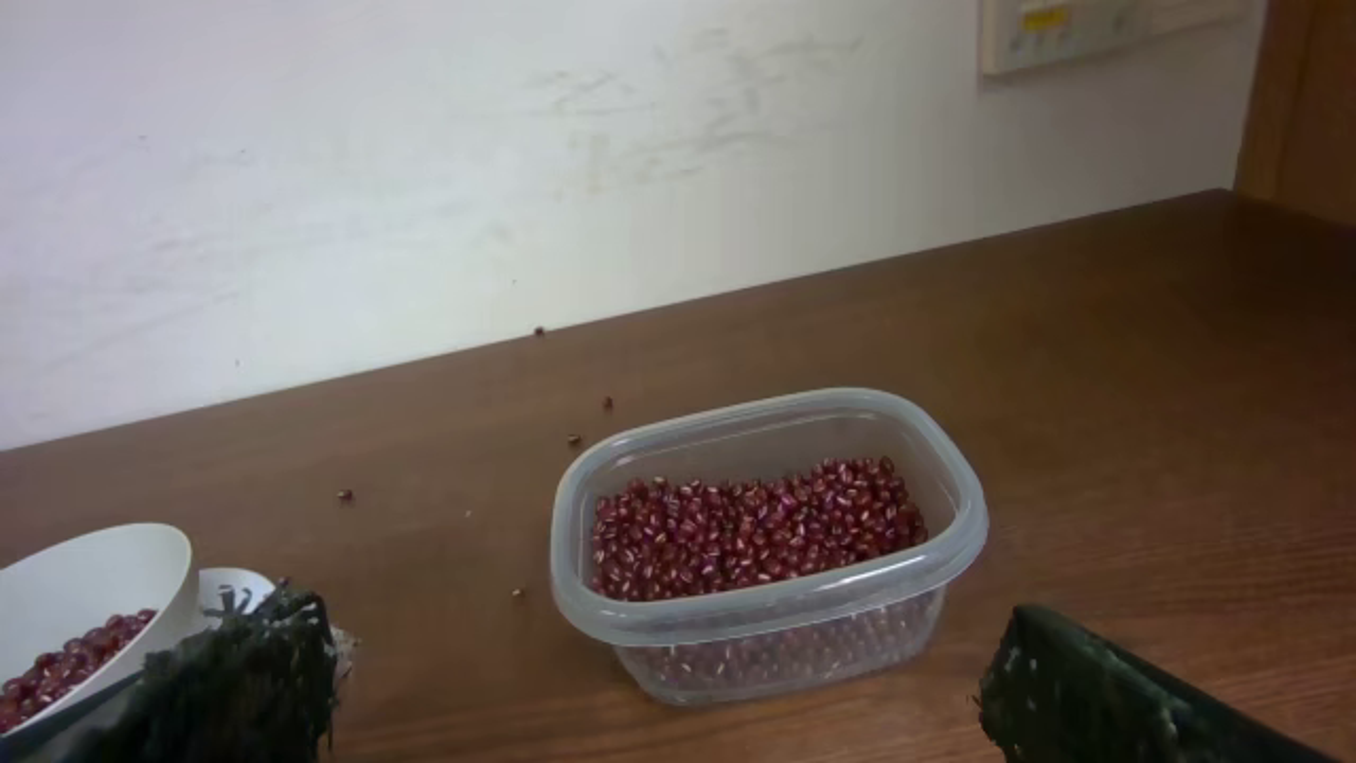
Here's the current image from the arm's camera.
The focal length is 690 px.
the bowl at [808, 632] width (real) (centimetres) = 15.2
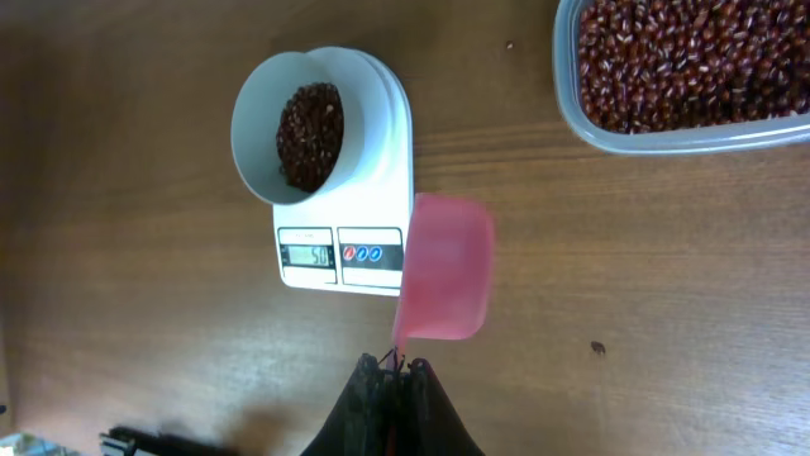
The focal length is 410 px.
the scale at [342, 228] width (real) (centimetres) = 14.8
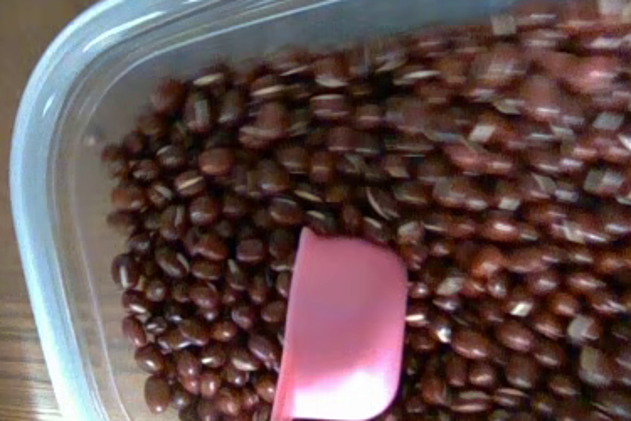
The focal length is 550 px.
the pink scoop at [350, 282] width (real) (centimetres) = 2.5
